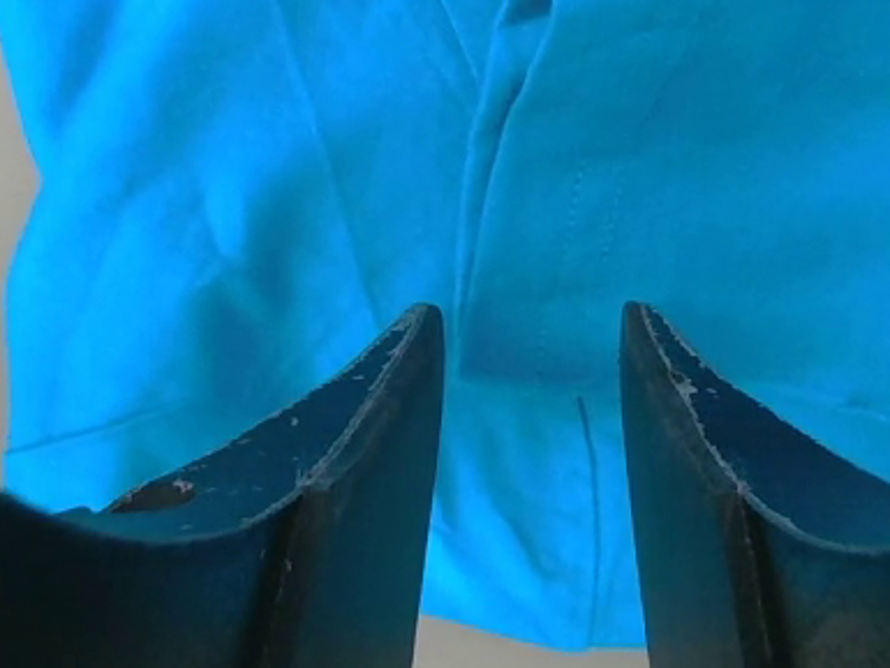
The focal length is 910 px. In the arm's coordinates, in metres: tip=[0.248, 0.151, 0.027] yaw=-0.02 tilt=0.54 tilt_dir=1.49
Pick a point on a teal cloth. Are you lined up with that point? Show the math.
Teal cloth: at (817, 1)
Spot straight below the gripper: (528, 305)
Offset right in the picture ≈ 0.044 m
Offset up in the picture ≈ 0.053 m
Picture right, in the arm's axes = (cos(yaw), sin(yaw)) = (cos(-0.02), sin(-0.02)) = (1.000, -0.020)
Picture up, in the arm's axes = (-sin(yaw), cos(yaw)) = (0.020, 1.000)
Move = offset right × picture right + offset up × picture up = 0.044 × (1.000, -0.020) + 0.053 × (0.020, 1.000) = (0.045, 0.052) m
Goal = tip + move = (0.248, 0.151) + (0.045, 0.052) = (0.293, 0.203) m
Length of the move = √(0.045² + 0.052²) = 0.069 m
Lined up (within 0.02 m)? 0.069 ≥ 0.02, so no
